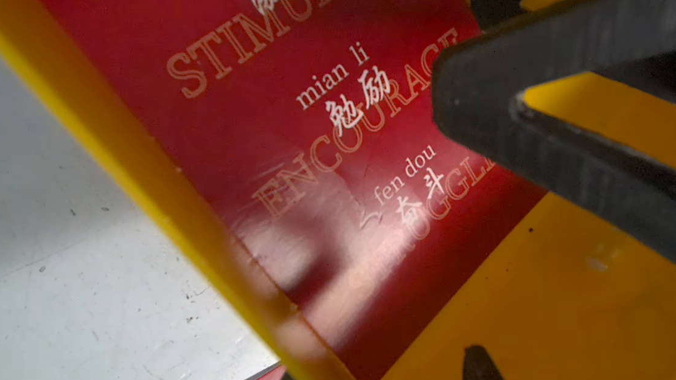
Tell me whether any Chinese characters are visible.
Yes, there are Chinese characters in view.
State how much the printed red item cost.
Can't tell from the photo.
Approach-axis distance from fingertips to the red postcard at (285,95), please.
3.9 cm ahead.
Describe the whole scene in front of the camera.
A glossy red surface printed with Chinese characters, pinyin and outlined English words fills the middle of the view, bordered by yellow on the sides. A black gripper part reaches in from the right. A pale grey surface with small dark specks shows at the left.
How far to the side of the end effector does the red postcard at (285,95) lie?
Should be 2.6 cm left.
